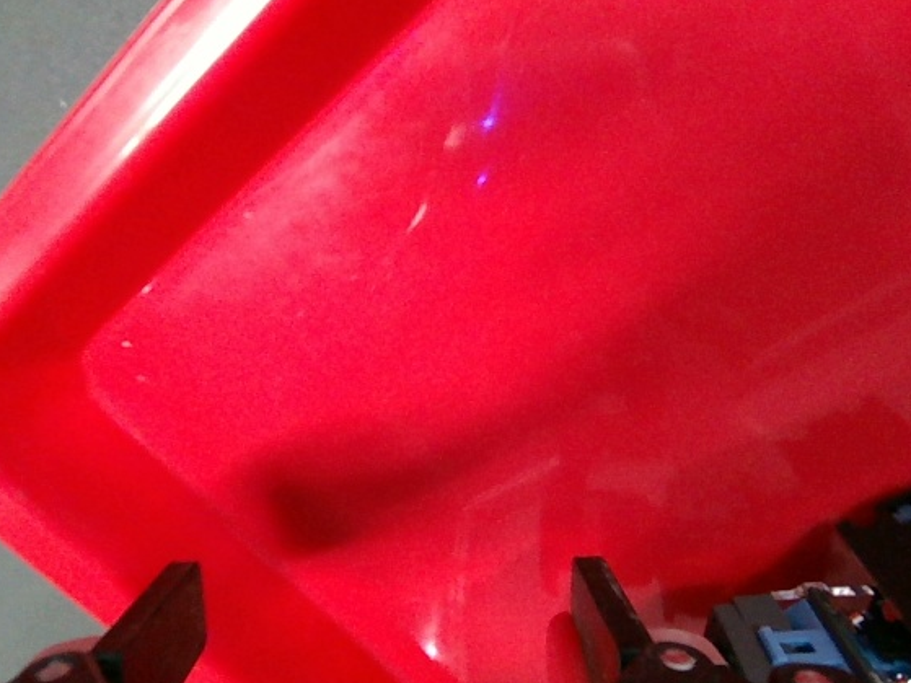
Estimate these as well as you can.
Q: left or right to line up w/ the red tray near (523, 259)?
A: right
